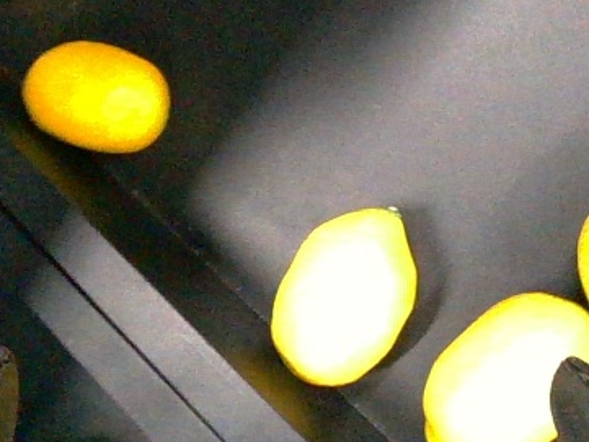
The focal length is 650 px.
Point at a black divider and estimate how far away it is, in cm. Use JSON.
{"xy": [149, 323], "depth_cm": 28.1}
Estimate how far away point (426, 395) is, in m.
0.265
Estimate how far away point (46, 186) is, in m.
0.306
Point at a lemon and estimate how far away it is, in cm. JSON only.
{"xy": [343, 296], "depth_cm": 26.6}
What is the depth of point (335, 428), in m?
0.281
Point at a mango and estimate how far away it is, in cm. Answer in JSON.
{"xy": [97, 97], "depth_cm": 32.4}
